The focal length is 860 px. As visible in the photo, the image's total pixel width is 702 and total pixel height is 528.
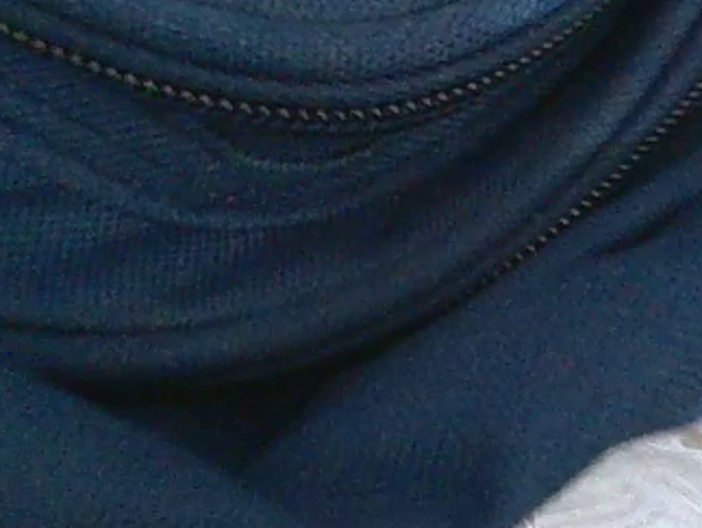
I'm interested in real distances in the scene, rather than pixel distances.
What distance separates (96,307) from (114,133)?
2.3cm

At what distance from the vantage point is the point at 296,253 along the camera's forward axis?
0.119 metres

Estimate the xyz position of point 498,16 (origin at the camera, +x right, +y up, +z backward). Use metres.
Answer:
(0.018, 0.029, -0.102)

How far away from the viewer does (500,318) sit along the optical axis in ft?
0.363

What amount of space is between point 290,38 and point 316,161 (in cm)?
1.8

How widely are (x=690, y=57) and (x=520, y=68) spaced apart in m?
0.024

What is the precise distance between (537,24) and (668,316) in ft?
0.128

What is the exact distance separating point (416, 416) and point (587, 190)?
0.130ft

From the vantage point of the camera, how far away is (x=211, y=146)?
0.110 meters

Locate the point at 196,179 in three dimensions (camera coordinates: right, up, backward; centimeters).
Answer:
(-1.9, 1.1, -11.2)

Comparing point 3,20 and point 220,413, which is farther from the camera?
point 220,413

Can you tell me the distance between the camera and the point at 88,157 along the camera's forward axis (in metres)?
0.109

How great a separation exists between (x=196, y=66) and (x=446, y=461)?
56 mm

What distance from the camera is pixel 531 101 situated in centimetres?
11.7

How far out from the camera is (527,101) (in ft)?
0.384

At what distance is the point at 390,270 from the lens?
0.391 ft

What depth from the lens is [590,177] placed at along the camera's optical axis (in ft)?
0.383

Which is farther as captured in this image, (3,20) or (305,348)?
(305,348)

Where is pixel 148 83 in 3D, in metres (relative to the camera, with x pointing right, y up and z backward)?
(-0.023, 0.021, -0.104)

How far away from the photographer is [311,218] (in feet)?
0.386
